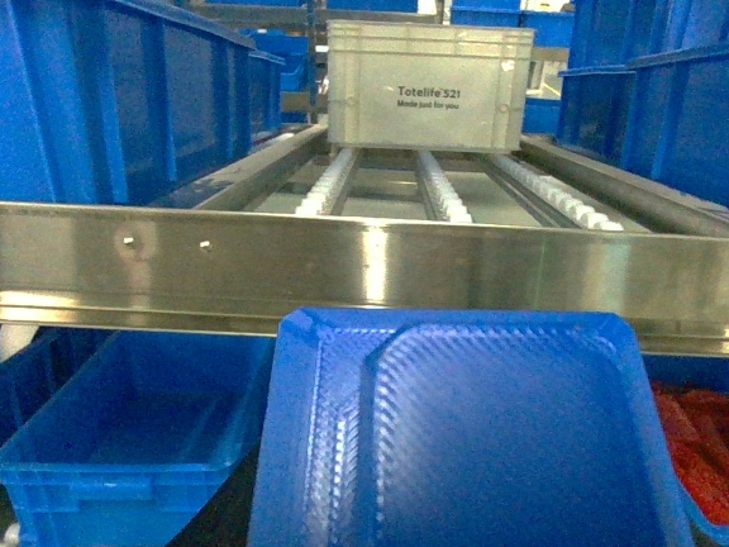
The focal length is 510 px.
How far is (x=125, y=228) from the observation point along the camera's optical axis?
1.223 ft

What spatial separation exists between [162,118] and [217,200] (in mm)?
121

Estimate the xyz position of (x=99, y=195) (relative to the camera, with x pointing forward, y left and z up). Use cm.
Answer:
(39.8, 19.9, 5.8)

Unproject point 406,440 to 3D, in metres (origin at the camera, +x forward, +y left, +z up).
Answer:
(0.063, -0.005, -0.021)

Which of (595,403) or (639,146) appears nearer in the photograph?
(595,403)

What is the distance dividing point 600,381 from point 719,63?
2.194ft

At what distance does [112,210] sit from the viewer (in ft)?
1.21

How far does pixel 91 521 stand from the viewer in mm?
716

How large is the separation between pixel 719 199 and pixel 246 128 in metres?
0.62

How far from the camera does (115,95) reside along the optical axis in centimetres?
39.7

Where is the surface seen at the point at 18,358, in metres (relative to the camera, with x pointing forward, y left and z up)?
(0.960, 0.634, -0.158)

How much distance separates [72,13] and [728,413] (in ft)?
3.78

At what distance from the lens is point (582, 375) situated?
6.4 centimetres

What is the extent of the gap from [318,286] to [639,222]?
41.4 centimetres

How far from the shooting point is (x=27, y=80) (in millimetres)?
353

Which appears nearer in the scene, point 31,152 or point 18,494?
point 31,152

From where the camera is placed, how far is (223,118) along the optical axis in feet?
2.27

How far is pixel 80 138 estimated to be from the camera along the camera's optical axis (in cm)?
37.7

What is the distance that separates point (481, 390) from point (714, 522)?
0.86 meters

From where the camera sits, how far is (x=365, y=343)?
68mm

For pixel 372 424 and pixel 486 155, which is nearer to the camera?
pixel 372 424

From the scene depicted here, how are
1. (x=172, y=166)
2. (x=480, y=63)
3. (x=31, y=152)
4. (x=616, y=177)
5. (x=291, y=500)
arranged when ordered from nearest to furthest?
(x=291, y=500)
(x=31, y=152)
(x=172, y=166)
(x=616, y=177)
(x=480, y=63)

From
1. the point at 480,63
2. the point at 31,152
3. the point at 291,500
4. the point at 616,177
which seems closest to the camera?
the point at 291,500
